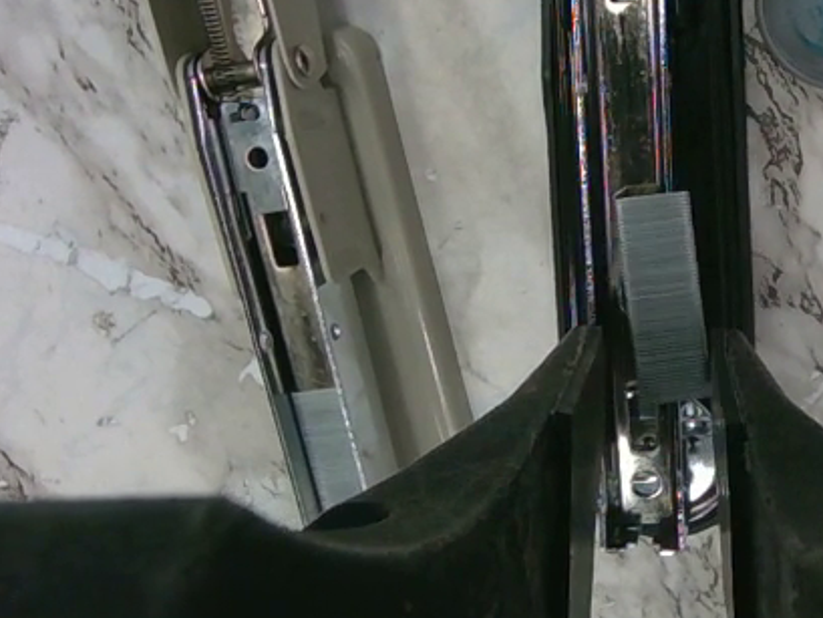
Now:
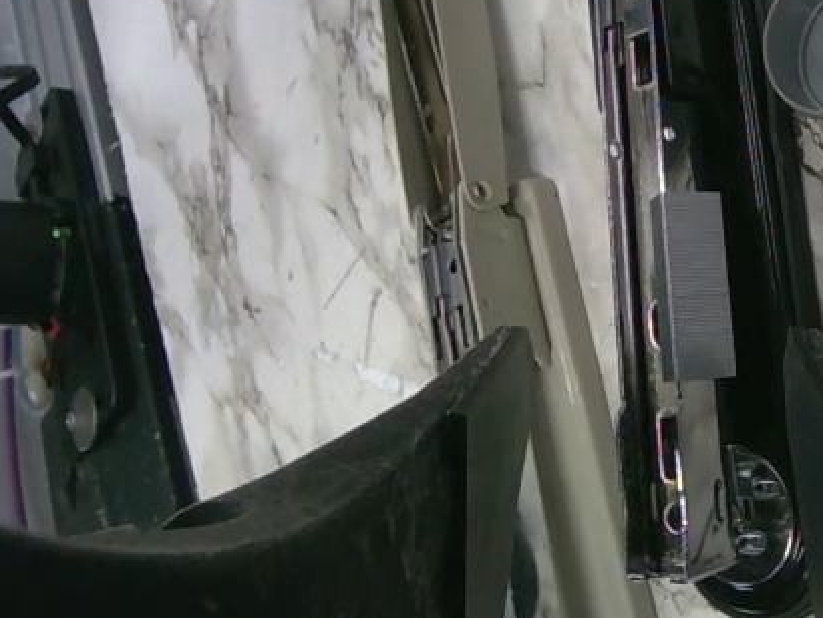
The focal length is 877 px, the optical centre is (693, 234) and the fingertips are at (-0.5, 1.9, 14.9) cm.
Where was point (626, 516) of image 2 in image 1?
[604, 485]
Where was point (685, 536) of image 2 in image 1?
[647, 503]
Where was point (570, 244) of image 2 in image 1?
[397, 122]
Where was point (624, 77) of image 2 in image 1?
out of view
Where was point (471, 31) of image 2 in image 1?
out of view
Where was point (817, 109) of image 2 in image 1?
[773, 49]
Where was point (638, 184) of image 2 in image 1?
[606, 136]
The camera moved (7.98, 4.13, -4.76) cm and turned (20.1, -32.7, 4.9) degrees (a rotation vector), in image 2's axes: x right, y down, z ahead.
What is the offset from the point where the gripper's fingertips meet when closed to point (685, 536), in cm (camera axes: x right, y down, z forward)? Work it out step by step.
Match in image 1: (647, 503)
Lens distortion: small
Corrected for the turn = (647, 503) rotated by (-20.1, 32.7, -4.9) degrees = (1308, 979)
Disparity in x = 1308 − 685 = 623 px
Pixels from centre = 1308 − 693 = 615 px
Depth = (focal length × move right − pixels from centre × move ahead) ÷ disparity = (877 × 7.98 − 615 × (-4.76)) ÷ 623 = (6998.46 − (-2927.4)) ÷ 623 = 9925.86 ÷ 623 = 15.9 cm
Right of the camera = (x − centre x) × depth ÷ focal length = (685 − 693) × 15.9 ÷ 877 = -0.1 cm
Down from the camera = (y − centre y) × depth ÷ focal length = (536 − 234) × 15.9 ÷ 877 = 5.5 cm
Offset = (right, down, depth) − fingertips = (-0.1, 5.5, 15.9) − (-0.5, 1.9, 14.9) = (0.4, 3.6, 1.0) cm
Would closing now pinch that exact spot? no
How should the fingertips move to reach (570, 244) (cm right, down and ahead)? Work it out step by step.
Match in image 1: (397, 122)
Lens distortion: small
Corrected for the turn = (397, 122) rotated by (-20.1, 32.7, -4.9) degrees = (922, 445)
Disparity in x = 922 − 570 = 352 px
Pixels from centre = 922 − 693 = 229 px
Depth = (focal length × move right − pixels from centre × move ahead) ÷ disparity = (877 × 7.98 − 229 × (-4.76)) ÷ 352 = (6998.46 − (-1090.04)) ÷ 352 = 8088.5 ÷ 352 = 23.0 cm
Right of the camera = (x − centre x) × depth ÷ focal length = (570 − 693) × 23.0 ÷ 877 = -3.2 cm
Down from the camera = (y − centre y) × depth ÷ focal length = (244 − 234) × 23.0 ÷ 877 = 0.3 cm
Offset = (right, down, depth) − fingertips = (-3.2, 0.3, 23.0) − (-0.5, 1.9, 14.9) = (-2.7, -1.6, 8.1) cm
Would closing now pinch that exact spot? no
